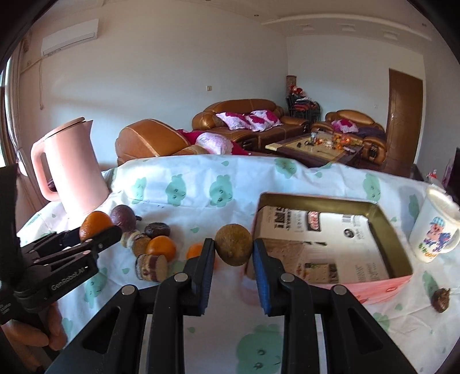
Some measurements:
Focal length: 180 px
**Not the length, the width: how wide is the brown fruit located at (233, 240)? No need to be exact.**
24 millimetres

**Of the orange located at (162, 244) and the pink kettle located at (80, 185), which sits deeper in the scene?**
the pink kettle

